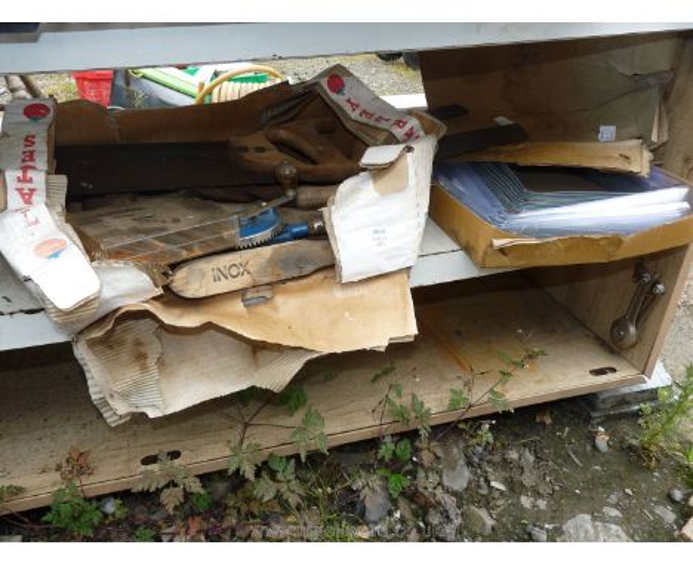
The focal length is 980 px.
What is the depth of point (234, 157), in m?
1.28
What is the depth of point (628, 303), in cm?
143.8
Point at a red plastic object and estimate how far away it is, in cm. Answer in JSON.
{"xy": [95, 86], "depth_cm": 228.5}
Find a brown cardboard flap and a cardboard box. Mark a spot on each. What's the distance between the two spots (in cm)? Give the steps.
Brown cardboard flap: at (298, 313), depth ≈ 113.7 cm
Cardboard box: at (293, 307), depth ≈ 113.8 cm
Offset across the image ≈ 0.9 cm
Depth offset = 113.8 − 113.7 = 0.1 cm
Total distance = √(offset across the image² + depth offset²) = √(0.9² + 0.1²) = 0.9 cm
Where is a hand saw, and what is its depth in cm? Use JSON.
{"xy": [209, 160], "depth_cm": 127.4}
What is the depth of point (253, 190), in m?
1.24
